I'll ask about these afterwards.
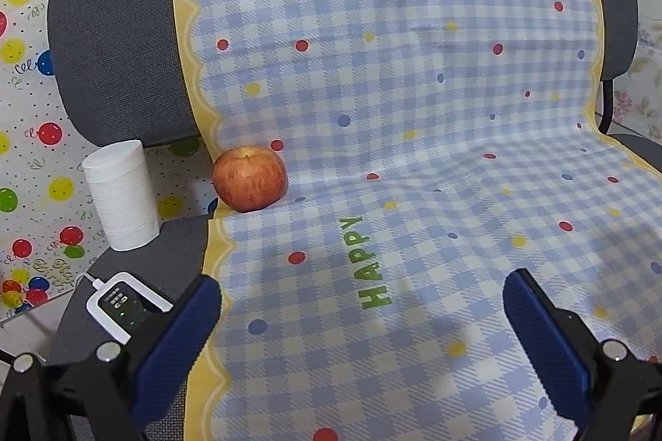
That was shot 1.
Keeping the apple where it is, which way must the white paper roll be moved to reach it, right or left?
right
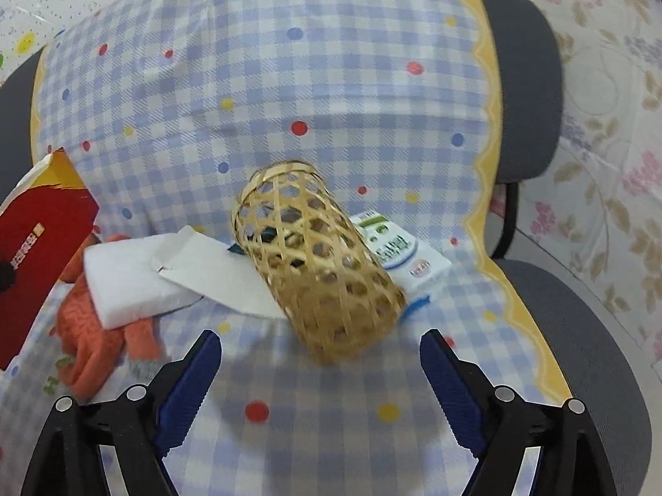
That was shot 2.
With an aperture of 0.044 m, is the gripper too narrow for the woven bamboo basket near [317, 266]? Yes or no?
yes
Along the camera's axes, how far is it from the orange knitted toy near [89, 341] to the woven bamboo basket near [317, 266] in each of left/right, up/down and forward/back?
0.175 m right, 0.058 m up and 0.008 m forward
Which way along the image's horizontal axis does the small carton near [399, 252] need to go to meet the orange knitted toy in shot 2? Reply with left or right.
left
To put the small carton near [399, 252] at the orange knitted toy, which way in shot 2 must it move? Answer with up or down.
down
